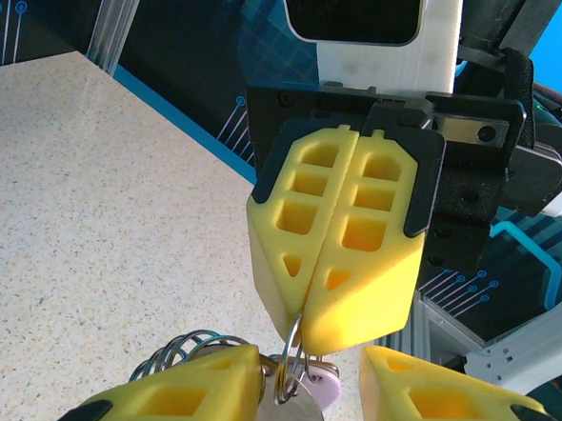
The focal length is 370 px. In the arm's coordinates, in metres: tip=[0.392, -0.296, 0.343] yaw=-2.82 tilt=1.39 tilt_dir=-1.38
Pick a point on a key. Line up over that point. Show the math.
Key: at (322, 389)
Spot straight below the gripper: (309, 364)
Error right in the image: about 0.012 m
Error up in the image: about 0.001 m
Image right, in the arm's axes = (cos(yaw), sin(yaw)) = (cos(-2.82), sin(-2.82)) = (-0.949, -0.316)
Image up, in the arm's axes = (-sin(yaw), cos(yaw)) = (0.316, -0.949)
Move = error right * image right + error up * image up = 0.012 * (-0.949, -0.316) + 0.001 * (0.316, -0.949) = (-0.011, -0.005) m
New position = tip + move = (0.392, -0.296) + (-0.011, -0.005) = (0.381, -0.301) m
Length of the move = sqrt((-0.011)^2 + (-0.005)^2) = 0.012 m
Lined up before moving (within 0.02 m)? 0.012 < 0.02, so yes
